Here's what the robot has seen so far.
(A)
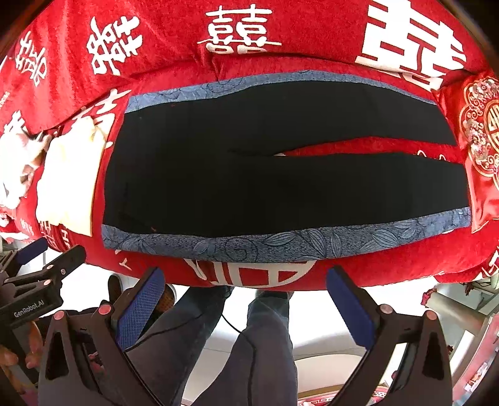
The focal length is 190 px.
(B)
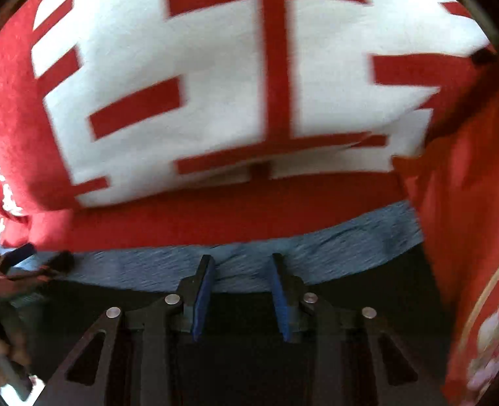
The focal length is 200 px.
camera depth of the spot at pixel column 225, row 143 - 0.104 metres
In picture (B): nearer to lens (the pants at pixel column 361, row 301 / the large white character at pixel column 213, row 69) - the large white character
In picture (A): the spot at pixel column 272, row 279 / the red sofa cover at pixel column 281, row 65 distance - 0.442 metres
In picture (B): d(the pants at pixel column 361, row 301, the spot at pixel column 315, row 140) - 0.106 metres
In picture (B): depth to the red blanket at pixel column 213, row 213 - 0.140 metres
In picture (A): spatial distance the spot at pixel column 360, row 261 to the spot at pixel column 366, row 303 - 0.245 metres
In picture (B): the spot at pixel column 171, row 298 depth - 0.076 metres
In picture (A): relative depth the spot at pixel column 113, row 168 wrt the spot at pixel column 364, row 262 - 0.053 metres
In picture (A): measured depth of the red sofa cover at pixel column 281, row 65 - 0.330 metres
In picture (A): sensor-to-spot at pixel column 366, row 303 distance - 0.068 metres
